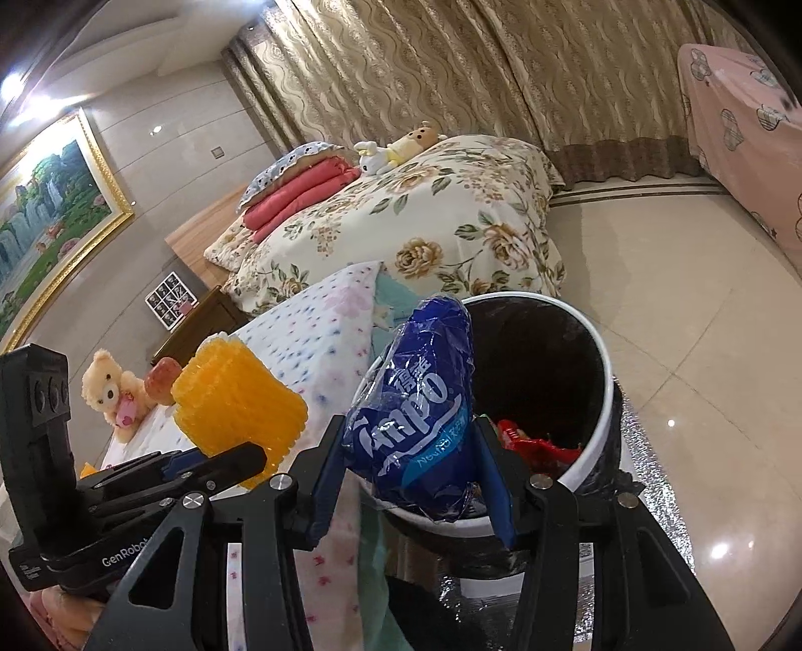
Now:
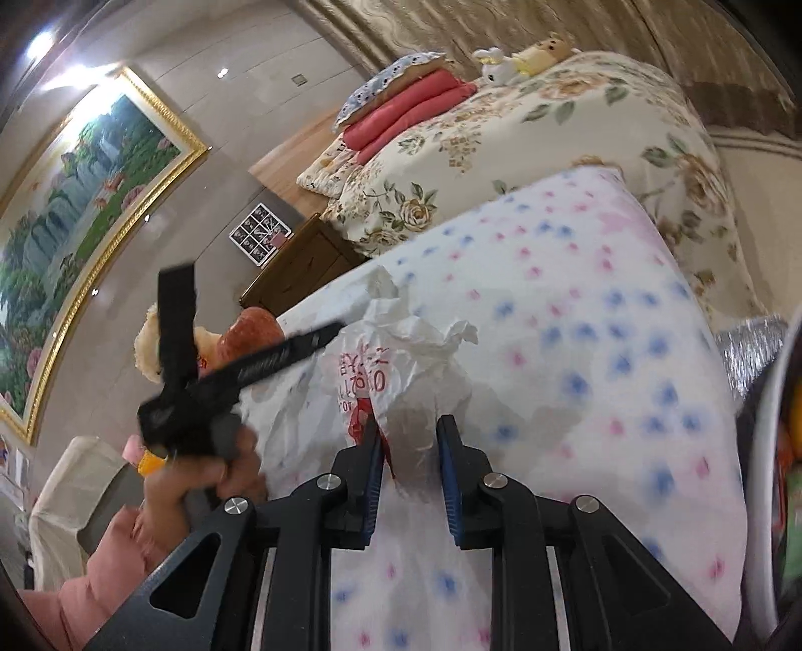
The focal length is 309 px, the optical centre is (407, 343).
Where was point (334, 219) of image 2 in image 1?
[231, 291]
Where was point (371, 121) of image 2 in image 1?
[267, 204]
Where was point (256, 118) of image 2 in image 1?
[177, 188]
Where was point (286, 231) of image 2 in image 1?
[192, 299]
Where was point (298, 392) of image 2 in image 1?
hidden
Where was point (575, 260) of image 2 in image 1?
[305, 325]
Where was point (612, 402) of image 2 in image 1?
[287, 378]
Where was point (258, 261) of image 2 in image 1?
[168, 325]
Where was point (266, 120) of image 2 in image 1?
[185, 191]
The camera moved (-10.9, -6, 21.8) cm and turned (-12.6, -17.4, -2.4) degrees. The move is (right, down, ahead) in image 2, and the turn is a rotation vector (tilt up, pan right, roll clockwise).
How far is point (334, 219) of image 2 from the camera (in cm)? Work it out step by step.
Match in image 1: (231, 291)
Lens distortion: too large to triangulate
Estimated depth ≈ 128.6 cm
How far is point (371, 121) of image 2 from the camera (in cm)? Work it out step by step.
Match in image 1: (267, 204)
Lens distortion: too large to triangulate
Estimated depth ≈ 103.1 cm
